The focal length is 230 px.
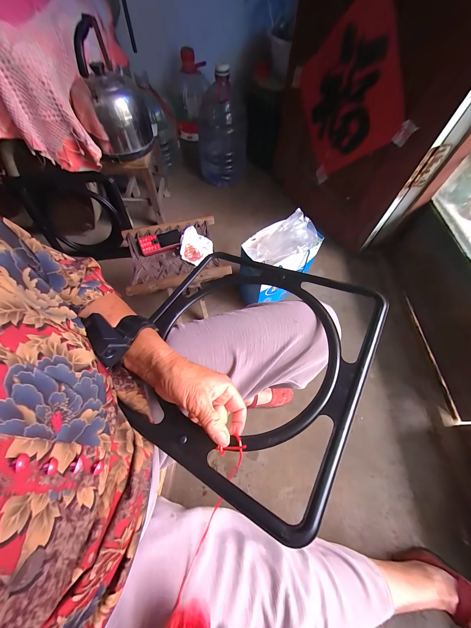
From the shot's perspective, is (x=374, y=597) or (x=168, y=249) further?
(x=168, y=249)

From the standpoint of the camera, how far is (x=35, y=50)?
23.59 inches

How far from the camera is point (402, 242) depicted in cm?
90.5

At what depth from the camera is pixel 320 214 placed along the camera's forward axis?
3.658 ft

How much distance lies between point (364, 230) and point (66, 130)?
108.0 centimetres

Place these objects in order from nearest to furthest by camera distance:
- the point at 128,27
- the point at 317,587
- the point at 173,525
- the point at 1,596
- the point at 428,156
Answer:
the point at 1,596, the point at 173,525, the point at 317,587, the point at 428,156, the point at 128,27

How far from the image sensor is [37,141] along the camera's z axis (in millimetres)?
701

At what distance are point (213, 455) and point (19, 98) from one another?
1.133 m

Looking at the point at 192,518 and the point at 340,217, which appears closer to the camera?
the point at 192,518

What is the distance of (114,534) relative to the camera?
0.730 ft

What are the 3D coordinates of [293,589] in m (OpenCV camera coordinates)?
(0.089, 0.421, 0.354)

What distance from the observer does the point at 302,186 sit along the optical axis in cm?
142.0

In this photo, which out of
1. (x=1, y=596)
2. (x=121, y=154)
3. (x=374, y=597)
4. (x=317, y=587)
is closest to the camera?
(x=1, y=596)

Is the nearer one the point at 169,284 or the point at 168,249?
the point at 169,284

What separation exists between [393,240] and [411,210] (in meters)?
0.124

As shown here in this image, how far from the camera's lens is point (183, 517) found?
1.149ft

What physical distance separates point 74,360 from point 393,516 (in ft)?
2.827

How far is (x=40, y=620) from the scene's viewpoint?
6.49 inches

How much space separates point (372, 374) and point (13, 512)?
0.878 metres

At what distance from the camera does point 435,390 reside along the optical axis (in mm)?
764

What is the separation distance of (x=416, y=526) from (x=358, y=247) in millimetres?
937

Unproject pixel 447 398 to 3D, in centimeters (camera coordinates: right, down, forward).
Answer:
(69.2, 27.6, 75.6)

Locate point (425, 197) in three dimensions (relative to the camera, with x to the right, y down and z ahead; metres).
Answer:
(0.656, -0.401, 0.799)
